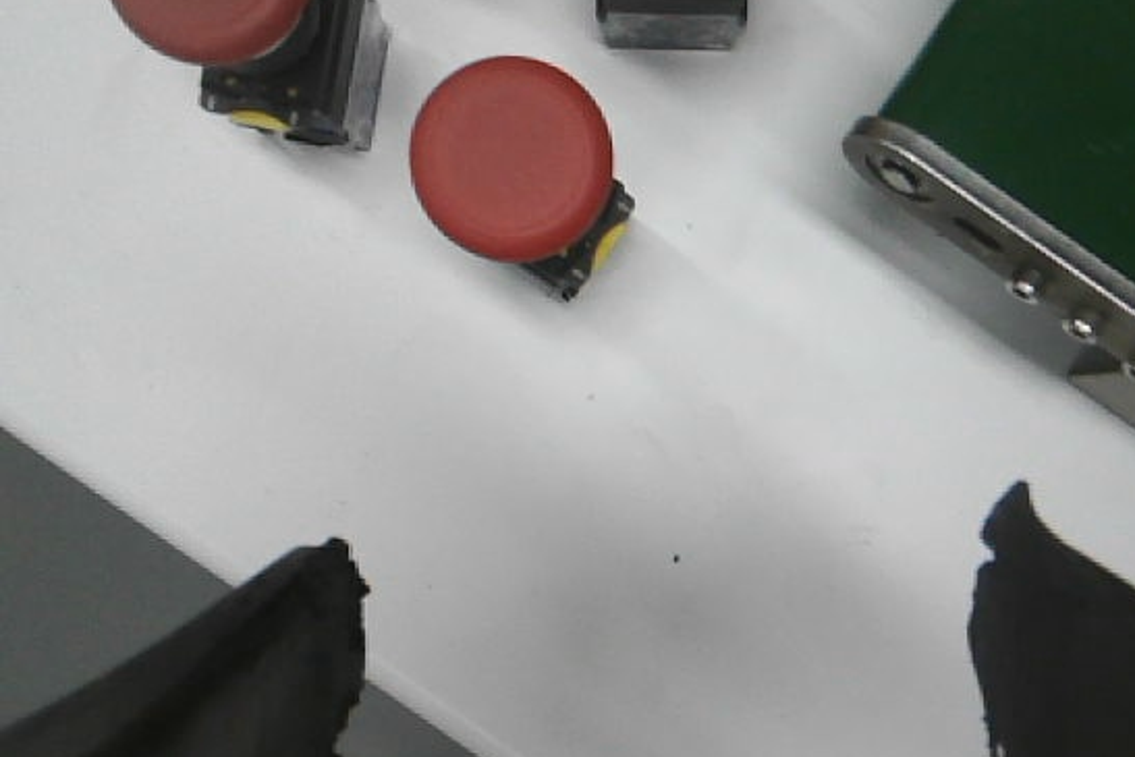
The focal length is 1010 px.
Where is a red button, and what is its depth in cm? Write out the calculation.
Position in the image: (509, 139)
Edges: (511, 57), (511, 260)
Size in the image = 260 − 57 = 203 px
Real size ≈ 3.8 cm
Depth = focal length × real size ÷ size in the image = 1010 × 3.8 ÷ 203 = 18.9 cm
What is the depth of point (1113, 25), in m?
0.20
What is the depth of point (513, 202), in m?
0.19
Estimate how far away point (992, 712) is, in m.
0.12
